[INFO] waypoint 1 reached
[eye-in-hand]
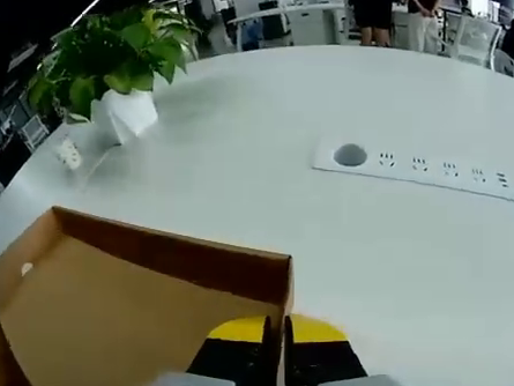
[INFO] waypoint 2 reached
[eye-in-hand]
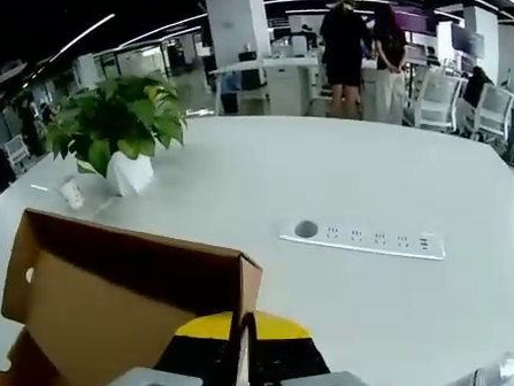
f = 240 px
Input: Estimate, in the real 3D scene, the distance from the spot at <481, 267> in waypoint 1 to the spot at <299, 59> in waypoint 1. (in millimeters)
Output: 640
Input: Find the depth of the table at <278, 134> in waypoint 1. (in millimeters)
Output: 347
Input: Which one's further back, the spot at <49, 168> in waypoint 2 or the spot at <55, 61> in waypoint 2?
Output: spot at <55, 61> in waypoint 2
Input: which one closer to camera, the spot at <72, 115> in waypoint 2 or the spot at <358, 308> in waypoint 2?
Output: spot at <358, 308> in waypoint 2
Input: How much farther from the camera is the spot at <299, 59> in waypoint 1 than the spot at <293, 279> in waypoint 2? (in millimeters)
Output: 265
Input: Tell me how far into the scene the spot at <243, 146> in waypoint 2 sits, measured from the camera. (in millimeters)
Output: 730
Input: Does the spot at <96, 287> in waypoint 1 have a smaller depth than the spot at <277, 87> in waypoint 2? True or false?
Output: True
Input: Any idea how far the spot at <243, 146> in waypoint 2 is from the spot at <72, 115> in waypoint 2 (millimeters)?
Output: 487
